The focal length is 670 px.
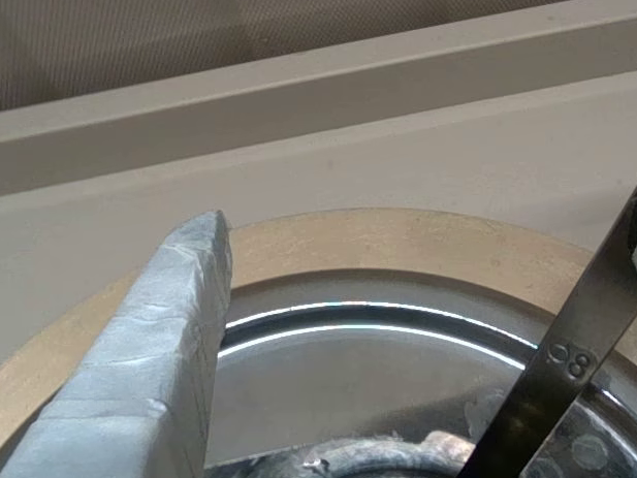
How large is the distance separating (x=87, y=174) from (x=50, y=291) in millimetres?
45

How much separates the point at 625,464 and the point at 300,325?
0.328 feet

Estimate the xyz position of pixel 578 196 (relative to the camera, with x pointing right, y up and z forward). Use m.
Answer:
(0.090, 0.015, 0.223)

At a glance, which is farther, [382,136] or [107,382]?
[382,136]

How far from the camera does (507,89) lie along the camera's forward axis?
243mm

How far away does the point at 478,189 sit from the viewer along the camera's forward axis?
0.229m

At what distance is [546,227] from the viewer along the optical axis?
0.219 metres

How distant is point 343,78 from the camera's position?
22.9cm

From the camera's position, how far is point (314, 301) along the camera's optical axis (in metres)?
0.208

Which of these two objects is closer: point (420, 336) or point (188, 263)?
point (188, 263)

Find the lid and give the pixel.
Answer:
(360, 378)

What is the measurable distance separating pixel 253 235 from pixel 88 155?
0.070 m

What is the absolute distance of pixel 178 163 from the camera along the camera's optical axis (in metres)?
0.252

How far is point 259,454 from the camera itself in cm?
19.2

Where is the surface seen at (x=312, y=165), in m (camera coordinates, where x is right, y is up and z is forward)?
(-0.002, 0.026, 0.243)

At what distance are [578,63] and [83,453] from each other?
0.727 ft

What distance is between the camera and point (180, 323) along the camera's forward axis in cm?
8.9
